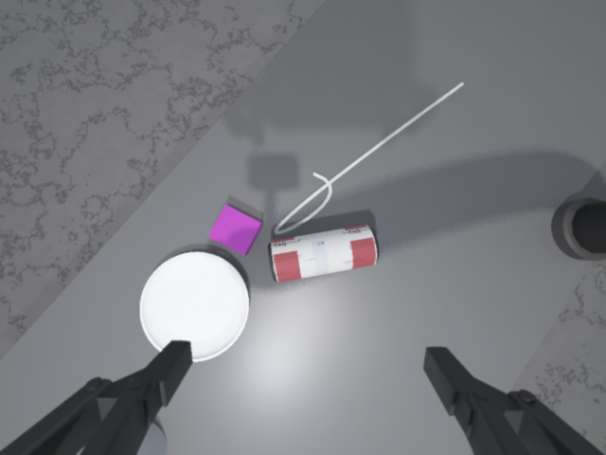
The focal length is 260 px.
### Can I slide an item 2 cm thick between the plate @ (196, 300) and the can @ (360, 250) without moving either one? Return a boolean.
True

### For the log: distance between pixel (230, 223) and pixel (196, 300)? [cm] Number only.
11

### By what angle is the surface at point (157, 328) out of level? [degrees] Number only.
32

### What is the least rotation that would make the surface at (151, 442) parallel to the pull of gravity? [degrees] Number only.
4

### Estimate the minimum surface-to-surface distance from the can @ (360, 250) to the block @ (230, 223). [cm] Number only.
2

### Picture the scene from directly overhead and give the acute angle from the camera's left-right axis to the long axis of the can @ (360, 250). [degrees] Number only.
10

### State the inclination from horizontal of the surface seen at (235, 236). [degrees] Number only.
0

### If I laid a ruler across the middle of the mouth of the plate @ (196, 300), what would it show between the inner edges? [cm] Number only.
13

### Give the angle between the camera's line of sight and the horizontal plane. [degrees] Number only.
84

